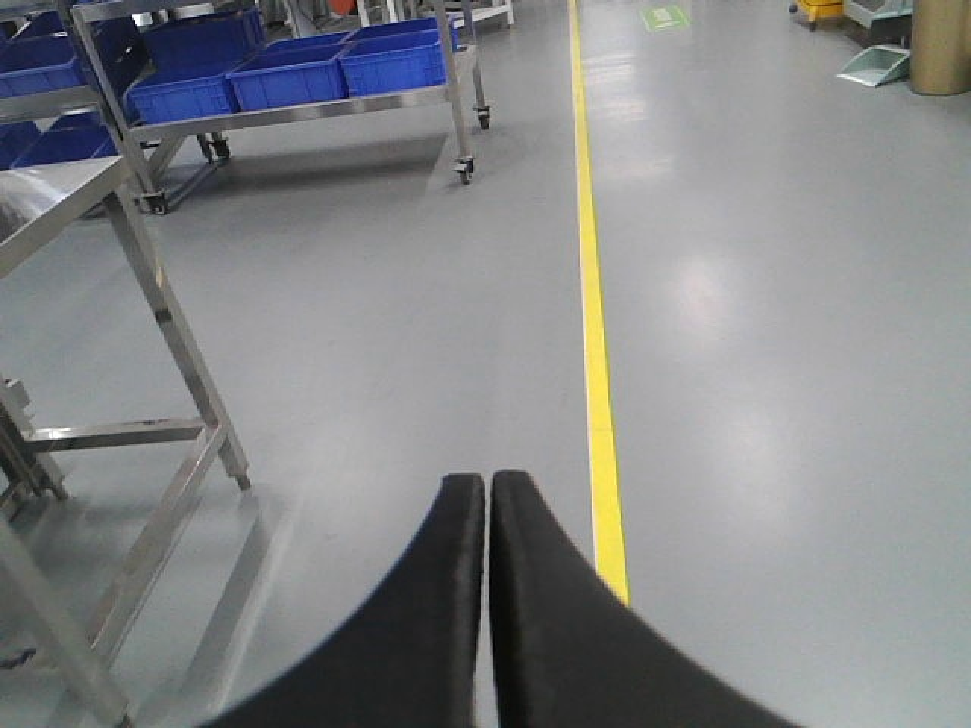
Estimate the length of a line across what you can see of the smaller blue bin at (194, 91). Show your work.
True span ≈ 45.1 cm
Endpoints: (130, 100), (231, 87)
Apparent span = √((231 − 130)² + (100 − 87)²) = 102 px
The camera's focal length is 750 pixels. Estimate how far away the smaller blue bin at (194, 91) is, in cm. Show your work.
Distance from the camera = focal length × true span ÷ apparent span = 750 × 45.1 ÷ 102 = 331.6 cm
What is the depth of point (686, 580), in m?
1.311
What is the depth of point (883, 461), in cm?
147.9
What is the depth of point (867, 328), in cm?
185.5
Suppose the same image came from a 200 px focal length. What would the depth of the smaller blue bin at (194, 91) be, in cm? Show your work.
Distance from the camera = focal length × true span ÷ apparent span = 200 × 45.1 ÷ 102 = 88.4 cm
